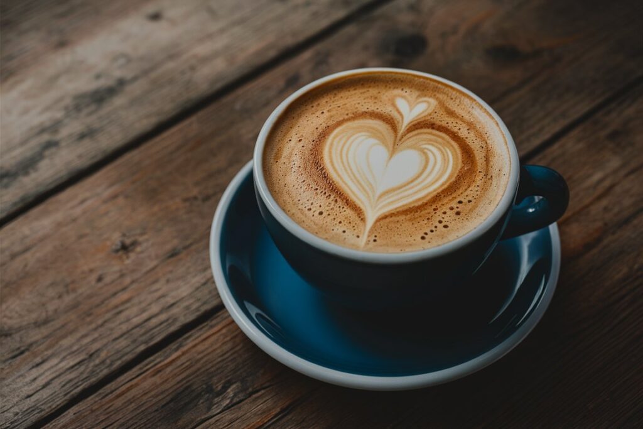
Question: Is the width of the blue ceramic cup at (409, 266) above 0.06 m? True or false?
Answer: true

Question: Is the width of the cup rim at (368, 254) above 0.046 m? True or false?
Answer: true

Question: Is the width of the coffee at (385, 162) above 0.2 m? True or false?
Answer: false

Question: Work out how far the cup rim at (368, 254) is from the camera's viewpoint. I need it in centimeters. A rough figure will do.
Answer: I'd estimate 32 cm.

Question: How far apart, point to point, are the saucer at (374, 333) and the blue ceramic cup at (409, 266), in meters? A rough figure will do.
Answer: Approximately 0.05 m.

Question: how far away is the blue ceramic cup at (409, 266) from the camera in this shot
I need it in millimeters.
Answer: The blue ceramic cup at (409, 266) sits about 325 mm away.

